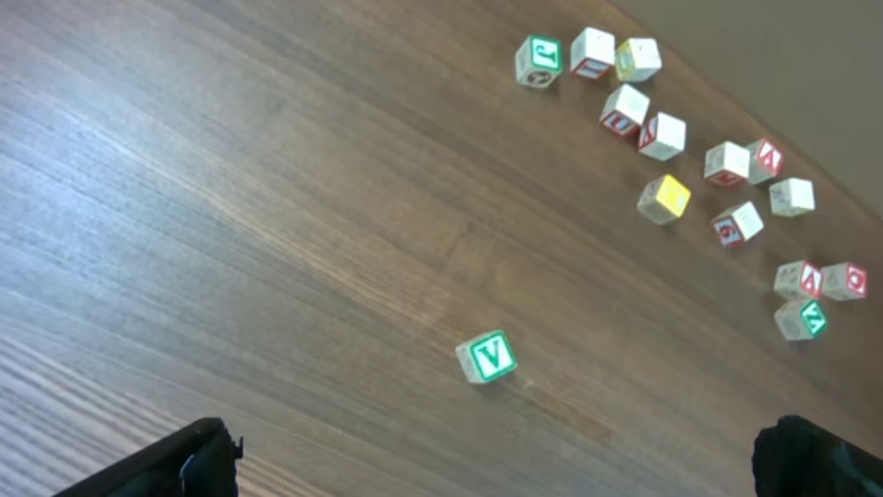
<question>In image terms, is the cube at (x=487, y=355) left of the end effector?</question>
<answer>Yes</answer>
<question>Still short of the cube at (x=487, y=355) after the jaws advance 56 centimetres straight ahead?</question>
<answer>No</answer>
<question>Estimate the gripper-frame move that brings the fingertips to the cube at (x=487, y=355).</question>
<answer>Left: 1.2 centimetres, then down: 16.7 centimetres, then forward: 25.3 centimetres</answer>
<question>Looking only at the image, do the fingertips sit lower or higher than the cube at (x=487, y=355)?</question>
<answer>Lower</answer>
